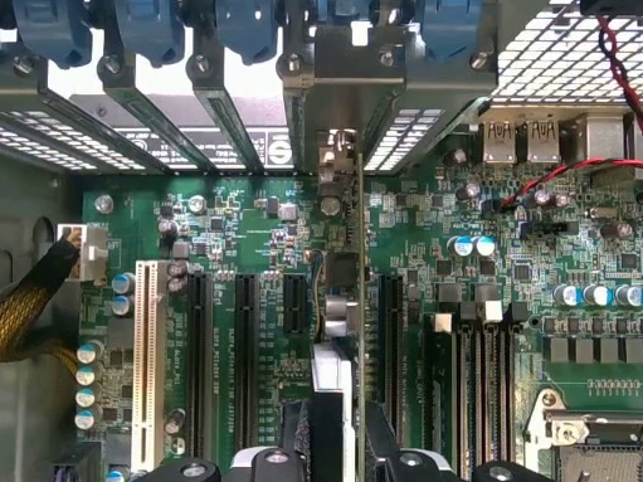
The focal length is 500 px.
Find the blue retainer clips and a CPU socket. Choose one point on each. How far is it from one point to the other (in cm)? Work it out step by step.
Blue retainer clips: pixel (144, 5), depth ≈ 9.5 cm
CPU socket: pixel (623, 463), depth ≈ 20.5 cm
Offset in the image plane ≈ 21.9 cm
Depth offset = 20.5 − 9.5 = 11.0 cm
Distance = √(offset in the image plane² + depth offset²) = √(21.9² + 11.0²) = 24.5 cm
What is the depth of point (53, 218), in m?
0.210
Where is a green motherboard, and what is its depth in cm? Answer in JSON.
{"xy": [496, 302], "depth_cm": 19.5}
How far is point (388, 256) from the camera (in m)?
0.216
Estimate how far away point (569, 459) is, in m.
0.206
